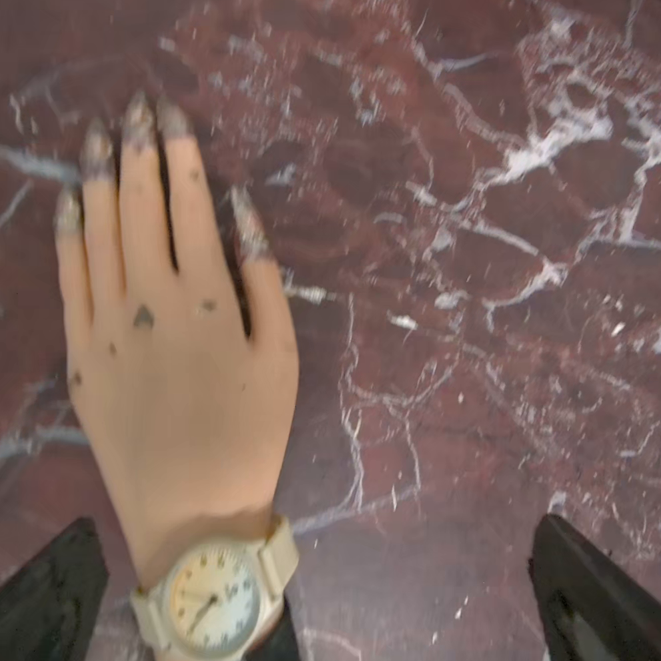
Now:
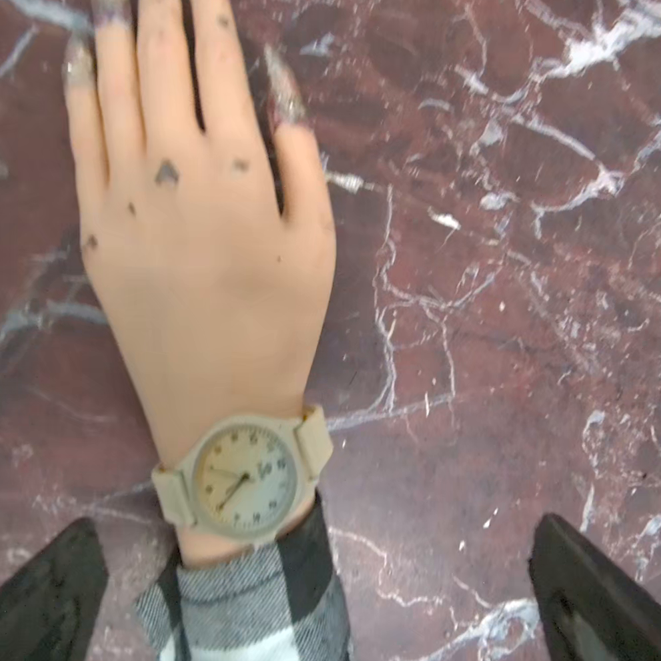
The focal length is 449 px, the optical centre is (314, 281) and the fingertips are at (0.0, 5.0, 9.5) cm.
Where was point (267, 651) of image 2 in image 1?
out of view
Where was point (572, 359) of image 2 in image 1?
[531, 443]
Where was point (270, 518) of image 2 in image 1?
[237, 638]
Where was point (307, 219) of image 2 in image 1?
[270, 344]
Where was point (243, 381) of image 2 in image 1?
[212, 504]
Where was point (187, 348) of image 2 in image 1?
[161, 474]
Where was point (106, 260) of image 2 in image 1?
[89, 395]
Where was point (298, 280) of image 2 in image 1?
[262, 404]
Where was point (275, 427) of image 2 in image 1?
[240, 549]
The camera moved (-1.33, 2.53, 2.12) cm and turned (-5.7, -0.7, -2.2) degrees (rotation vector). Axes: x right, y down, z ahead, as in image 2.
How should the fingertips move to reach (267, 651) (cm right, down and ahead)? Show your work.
In image 1: out of view, so can't triangulate
Depth ≈ 12.7 cm
Right of the camera ≈ -1.4 cm
Down from the camera ≈ 9.8 cm
Offset = (right, down, depth) - fingertips = (-1.4, 9.8, 12.7) - (0.0, 5.0, 9.5) = (-1.4, 4.8, 3.2) cm
Between the fingers? no
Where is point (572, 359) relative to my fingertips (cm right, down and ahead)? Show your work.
In image 1: (531, 443)
Lens distortion: small
With the camera's turn undone = (531, 443) rotated by (5.7, 0.7, 2.2) degrees = (526, 403)
Shift in x = 526 - 572 = -46 px
Pixels from centre = 526 - 314 = 212 px
Depth = (focal length × move right - pixels from centre × move ahead) / shift = (449 × (-1.33) - 212 × 2.12) / (-46) = (-597.17 - 449.44) / (-46) = -1046.61 / (-46) = 22.8 cm
Right of the camera ≈ 13.1 cm
Down from the camera ≈ 3.7 cm
Offset = (right, down, depth) - fingertips = (13.1, 3.7, 22.8) - (0.0, 5.0, 9.5) = (13.1, -1.3, 13.3) cm
Between the fingers? no
